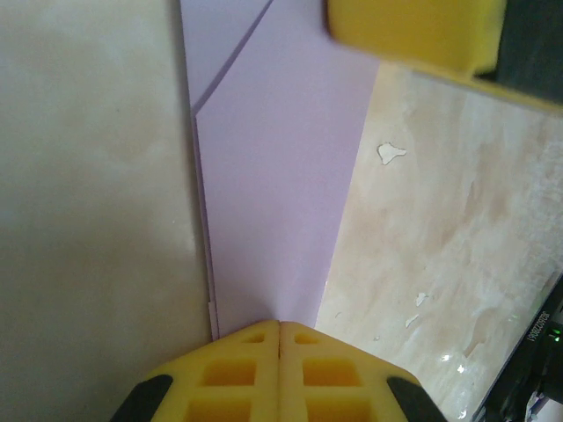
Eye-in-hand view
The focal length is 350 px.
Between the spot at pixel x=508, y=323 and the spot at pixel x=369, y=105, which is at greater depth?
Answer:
The spot at pixel x=508, y=323.
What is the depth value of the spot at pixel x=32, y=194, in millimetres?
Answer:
About 54 mm.
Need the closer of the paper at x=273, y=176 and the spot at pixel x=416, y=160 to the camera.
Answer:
The paper at x=273, y=176.
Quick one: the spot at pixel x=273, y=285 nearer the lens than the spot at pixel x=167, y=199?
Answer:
No.
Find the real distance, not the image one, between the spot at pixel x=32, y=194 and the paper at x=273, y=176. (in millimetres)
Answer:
About 48 mm.
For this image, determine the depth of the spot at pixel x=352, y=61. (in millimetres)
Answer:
About 93 mm.
